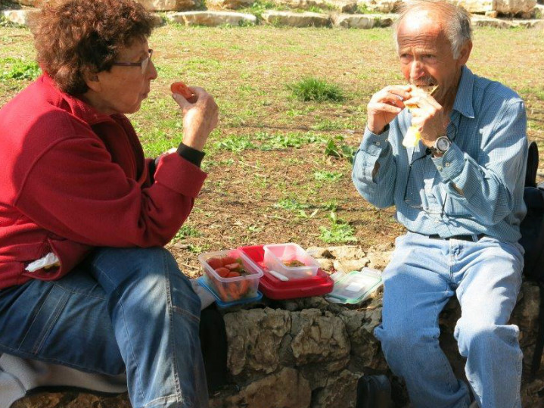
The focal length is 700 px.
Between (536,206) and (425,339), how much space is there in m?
0.85

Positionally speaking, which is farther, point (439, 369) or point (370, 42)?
point (370, 42)

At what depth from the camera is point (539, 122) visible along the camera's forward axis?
21.4ft

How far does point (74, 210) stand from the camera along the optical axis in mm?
2039

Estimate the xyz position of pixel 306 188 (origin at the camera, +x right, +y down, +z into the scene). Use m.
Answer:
(0.23, -0.10, 4.59)

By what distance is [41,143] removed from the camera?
6.65 ft

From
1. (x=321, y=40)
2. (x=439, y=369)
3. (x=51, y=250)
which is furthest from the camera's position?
(x=321, y=40)

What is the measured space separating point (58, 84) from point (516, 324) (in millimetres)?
2074

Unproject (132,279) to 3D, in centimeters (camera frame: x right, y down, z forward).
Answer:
(-42, 23, 210)

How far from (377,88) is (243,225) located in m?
4.22

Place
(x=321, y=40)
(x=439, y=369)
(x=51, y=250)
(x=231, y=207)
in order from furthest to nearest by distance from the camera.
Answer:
1. (x=321, y=40)
2. (x=231, y=207)
3. (x=439, y=369)
4. (x=51, y=250)

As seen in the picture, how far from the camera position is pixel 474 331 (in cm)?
241

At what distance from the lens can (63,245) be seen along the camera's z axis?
2115mm

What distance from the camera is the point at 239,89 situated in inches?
281

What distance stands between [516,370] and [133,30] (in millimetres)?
1711

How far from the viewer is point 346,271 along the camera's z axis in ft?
10.5

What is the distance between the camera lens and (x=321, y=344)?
8.83ft

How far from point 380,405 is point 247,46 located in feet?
26.8

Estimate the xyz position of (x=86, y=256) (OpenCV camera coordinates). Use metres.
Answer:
(-0.59, 0.17, 2.22)

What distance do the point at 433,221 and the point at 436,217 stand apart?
0.06ft

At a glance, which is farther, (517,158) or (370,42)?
(370,42)

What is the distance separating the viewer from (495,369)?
2370 mm

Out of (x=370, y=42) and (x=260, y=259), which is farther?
(x=370, y=42)
